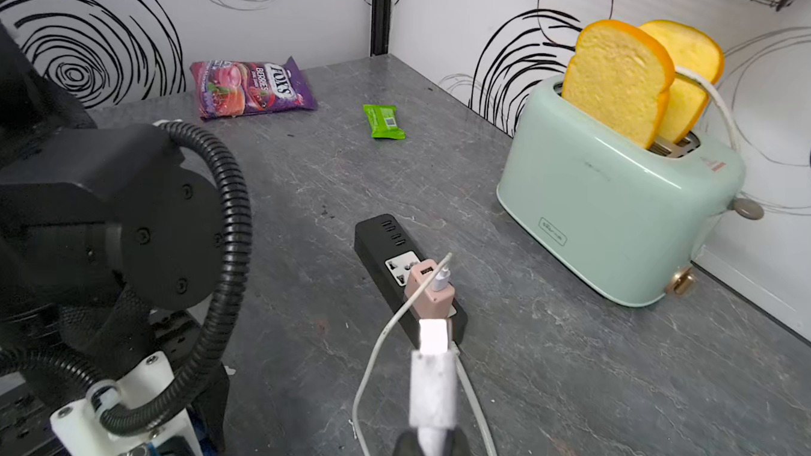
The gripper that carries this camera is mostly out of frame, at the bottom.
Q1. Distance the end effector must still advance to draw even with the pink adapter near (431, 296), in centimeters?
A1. 21.0 centimeters

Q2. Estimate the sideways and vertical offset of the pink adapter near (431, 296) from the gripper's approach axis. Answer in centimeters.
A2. left by 0.2 centimeters, then down by 11.4 centimeters

